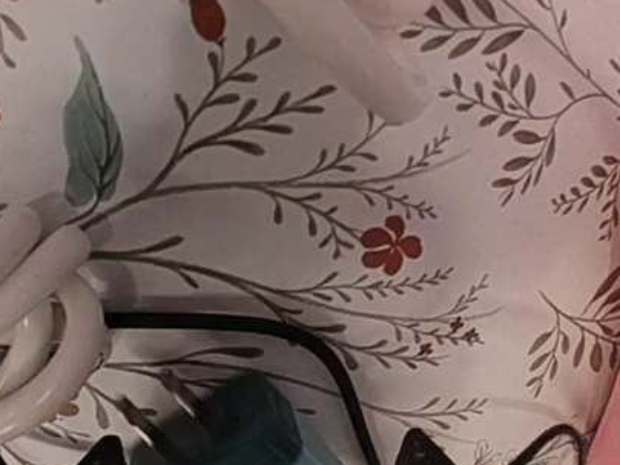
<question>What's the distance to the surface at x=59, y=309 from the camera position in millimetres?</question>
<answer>approx. 83 mm</answer>
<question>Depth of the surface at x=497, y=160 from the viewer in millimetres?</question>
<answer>approx. 118 mm</answer>
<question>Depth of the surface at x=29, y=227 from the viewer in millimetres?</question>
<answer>approx. 79 mm</answer>
